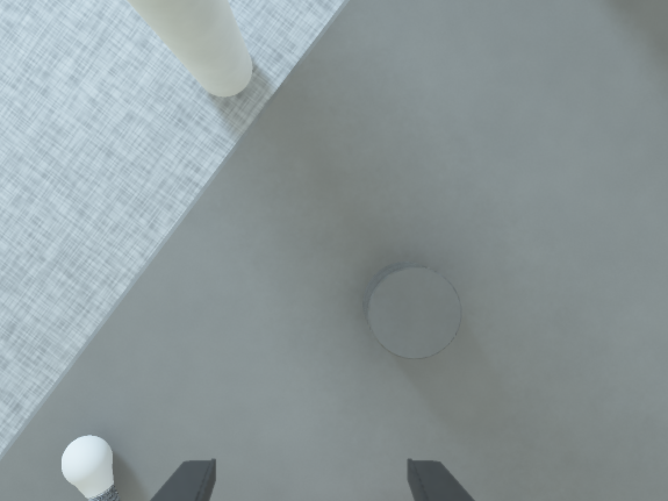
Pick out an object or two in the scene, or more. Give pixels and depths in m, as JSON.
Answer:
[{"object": "bulb", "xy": [93, 476], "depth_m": 0.232}]

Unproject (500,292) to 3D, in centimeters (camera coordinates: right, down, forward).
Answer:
(6.9, 1.7, 25.1)

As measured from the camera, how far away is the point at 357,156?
0.245m

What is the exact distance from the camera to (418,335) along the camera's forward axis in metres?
0.227

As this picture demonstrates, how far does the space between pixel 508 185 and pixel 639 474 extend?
0.439 feet

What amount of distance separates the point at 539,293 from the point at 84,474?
7.82 inches

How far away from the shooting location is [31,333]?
944 mm

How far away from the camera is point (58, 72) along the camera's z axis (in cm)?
91.8

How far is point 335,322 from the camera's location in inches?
9.83

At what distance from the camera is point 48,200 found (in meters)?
0.931

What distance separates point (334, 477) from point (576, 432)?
10.4 centimetres

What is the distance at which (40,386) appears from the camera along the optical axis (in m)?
0.950

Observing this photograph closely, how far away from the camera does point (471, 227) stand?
9.81 inches

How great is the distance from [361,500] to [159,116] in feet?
2.625

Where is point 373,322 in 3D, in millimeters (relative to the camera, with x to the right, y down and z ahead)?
(15, 27, 226)
